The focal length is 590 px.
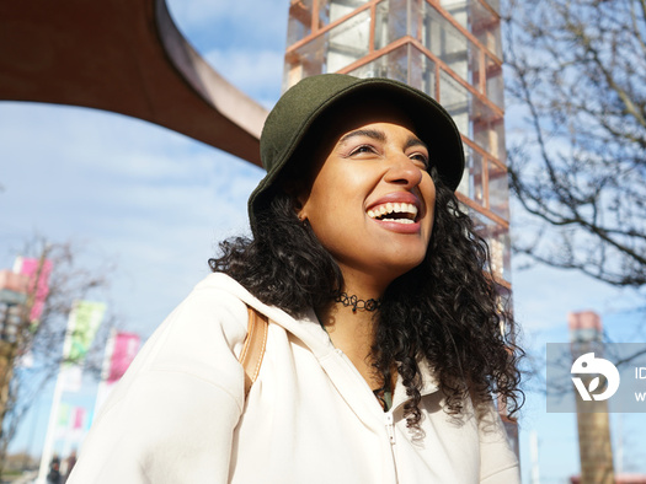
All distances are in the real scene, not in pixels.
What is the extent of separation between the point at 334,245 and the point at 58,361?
9.03 meters

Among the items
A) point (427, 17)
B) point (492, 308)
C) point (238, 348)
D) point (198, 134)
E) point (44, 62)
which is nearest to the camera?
point (238, 348)

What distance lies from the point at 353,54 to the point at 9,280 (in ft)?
40.6

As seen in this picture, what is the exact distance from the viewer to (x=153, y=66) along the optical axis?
5537 mm

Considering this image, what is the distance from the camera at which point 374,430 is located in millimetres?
1333

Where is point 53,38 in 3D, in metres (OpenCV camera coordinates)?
(-2.36, -1.79, 5.31)

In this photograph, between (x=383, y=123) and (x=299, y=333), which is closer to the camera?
(x=299, y=333)

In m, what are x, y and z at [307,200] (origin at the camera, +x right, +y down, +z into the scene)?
(-0.04, -0.12, 1.70)

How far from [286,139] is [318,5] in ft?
6.51

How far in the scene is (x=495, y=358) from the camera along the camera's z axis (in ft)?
5.68

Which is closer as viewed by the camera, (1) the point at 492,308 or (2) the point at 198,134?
(1) the point at 492,308

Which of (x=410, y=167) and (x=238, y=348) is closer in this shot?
(x=238, y=348)

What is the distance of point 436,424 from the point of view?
153 cm

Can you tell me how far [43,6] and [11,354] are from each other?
5986 mm

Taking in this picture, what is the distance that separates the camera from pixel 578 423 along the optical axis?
2715cm

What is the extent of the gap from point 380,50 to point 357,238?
1690mm

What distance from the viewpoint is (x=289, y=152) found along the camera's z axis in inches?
60.5

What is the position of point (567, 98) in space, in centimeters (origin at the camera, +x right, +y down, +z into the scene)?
(229, -134, 542)

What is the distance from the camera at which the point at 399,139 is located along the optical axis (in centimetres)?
162

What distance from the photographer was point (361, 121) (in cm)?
163

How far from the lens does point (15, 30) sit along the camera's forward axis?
5194 mm

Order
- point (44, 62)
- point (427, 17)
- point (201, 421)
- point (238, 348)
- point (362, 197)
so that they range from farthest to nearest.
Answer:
point (44, 62), point (427, 17), point (362, 197), point (238, 348), point (201, 421)

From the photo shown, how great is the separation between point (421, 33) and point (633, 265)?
3559 millimetres
